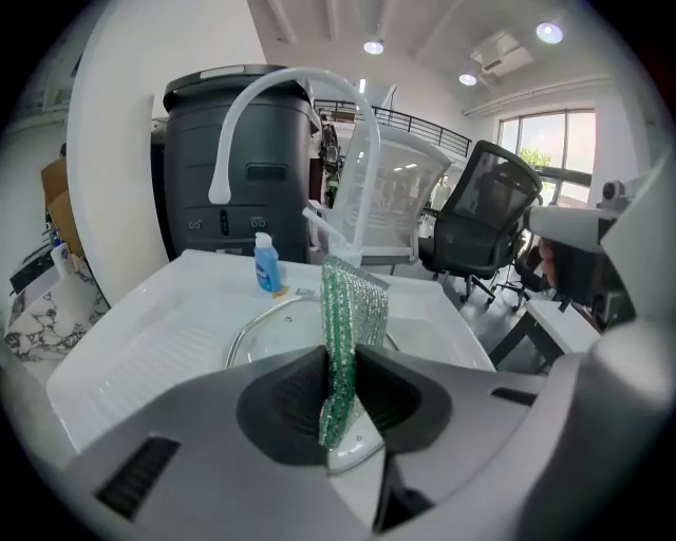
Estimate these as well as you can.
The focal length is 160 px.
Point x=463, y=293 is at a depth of 54.9 inches.
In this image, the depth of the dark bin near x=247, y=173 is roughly 16.0 inches.
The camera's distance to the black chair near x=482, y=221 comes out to 22.8 inches.
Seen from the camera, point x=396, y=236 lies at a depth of 28.2 inches.
